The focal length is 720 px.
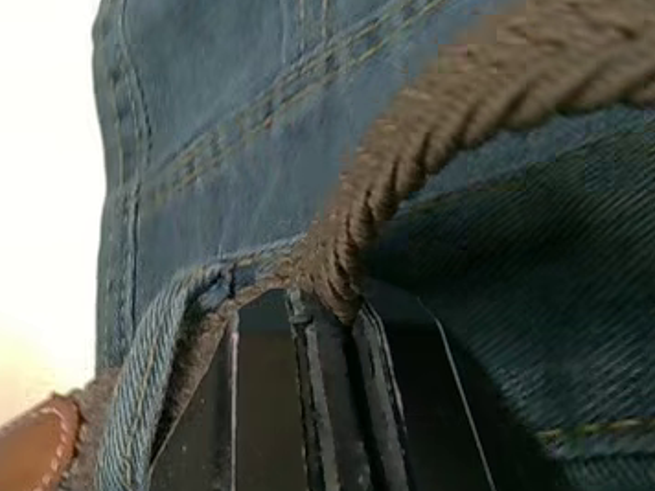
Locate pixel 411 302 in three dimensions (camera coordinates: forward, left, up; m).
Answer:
(0.083, -0.009, -0.006)

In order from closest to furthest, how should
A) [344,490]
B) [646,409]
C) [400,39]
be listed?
[344,490] → [646,409] → [400,39]

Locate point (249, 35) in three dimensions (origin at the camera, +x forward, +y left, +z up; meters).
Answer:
(0.184, 0.020, 0.052)

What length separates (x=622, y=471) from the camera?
7.9 cm

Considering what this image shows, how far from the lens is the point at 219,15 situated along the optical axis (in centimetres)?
19.9

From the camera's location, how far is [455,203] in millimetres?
100

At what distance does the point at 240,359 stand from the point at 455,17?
0.272 feet

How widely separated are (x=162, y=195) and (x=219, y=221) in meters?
0.037

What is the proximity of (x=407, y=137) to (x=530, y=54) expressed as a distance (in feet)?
0.046

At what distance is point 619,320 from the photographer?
0.299ft

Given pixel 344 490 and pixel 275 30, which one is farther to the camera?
pixel 275 30

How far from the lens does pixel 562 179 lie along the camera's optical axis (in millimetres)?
87

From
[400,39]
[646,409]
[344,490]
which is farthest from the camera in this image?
[400,39]

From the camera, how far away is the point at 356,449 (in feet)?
0.205

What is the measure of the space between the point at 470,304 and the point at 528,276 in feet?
0.033

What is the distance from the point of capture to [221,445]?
6.2 cm

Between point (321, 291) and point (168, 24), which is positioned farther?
point (168, 24)

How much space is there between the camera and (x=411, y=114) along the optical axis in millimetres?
76

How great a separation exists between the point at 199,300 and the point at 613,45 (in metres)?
0.081

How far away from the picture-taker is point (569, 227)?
0.086 meters

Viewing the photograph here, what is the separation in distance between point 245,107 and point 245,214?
0.030 metres

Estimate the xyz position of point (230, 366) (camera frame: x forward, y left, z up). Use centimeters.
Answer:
(6.9, 0.9, -1.2)
